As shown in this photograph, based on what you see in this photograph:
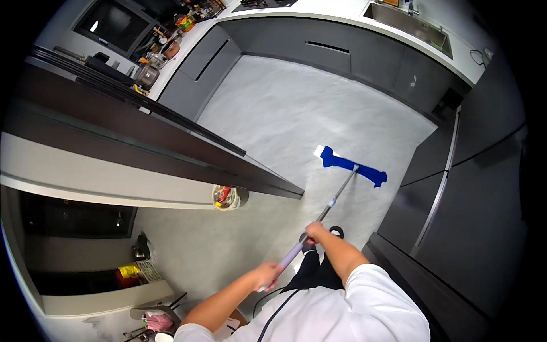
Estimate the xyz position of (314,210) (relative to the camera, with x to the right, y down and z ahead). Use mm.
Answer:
(400, 254, 1384)

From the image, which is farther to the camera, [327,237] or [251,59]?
[251,59]

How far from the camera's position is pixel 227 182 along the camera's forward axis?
520 mm

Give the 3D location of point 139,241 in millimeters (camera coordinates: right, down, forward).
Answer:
(-1961, 970, 2056)

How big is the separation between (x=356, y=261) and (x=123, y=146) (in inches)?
22.19

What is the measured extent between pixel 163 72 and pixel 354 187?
2.21 meters

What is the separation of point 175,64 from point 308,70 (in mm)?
1403

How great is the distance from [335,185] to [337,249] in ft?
3.12

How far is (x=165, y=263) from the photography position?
1.85m

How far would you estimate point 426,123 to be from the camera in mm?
988

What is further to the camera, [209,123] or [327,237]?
[209,123]

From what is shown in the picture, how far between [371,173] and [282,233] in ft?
4.03

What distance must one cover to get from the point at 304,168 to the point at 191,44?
1.78 meters

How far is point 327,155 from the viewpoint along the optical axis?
1378 millimetres

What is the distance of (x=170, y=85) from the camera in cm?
147.7

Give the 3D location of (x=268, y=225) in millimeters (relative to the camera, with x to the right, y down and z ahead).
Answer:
(18, 475, 1757)

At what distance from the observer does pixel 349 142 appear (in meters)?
1.36

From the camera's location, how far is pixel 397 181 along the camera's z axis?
1.09m

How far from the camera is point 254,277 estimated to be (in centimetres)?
44.8

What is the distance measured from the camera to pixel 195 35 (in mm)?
1327
